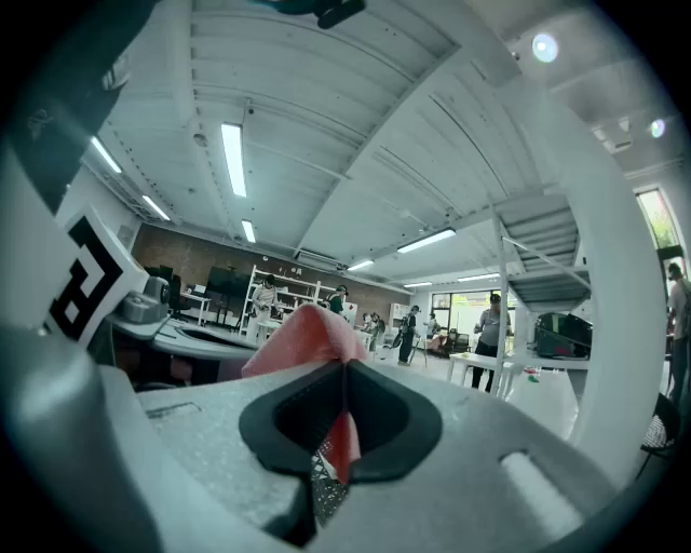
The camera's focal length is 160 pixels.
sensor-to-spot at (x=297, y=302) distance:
4.84 m
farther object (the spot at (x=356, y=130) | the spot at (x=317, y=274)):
The spot at (x=317, y=274)
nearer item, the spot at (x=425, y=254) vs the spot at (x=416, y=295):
The spot at (x=425, y=254)
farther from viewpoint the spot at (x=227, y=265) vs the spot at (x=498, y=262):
The spot at (x=227, y=265)
